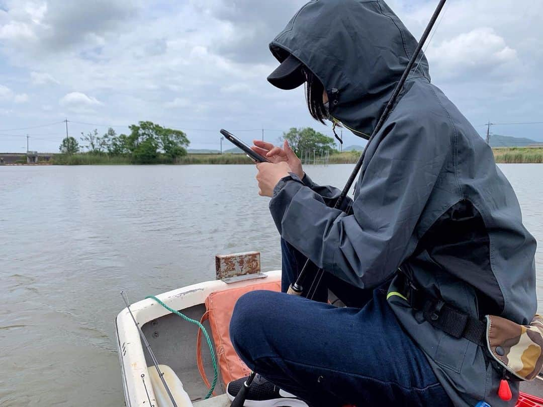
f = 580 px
Do you know how wide the green rope is? Answer: 0.01 metres
Quick one: depth of the black cap? Answer: 1.38 metres
Determine the distance from the smartphone near (x=244, y=147) to the green rope near (x=204, y=334). Answer: 0.71 metres
How far back from the lens is the orange cushion? Answer: 1.98 metres
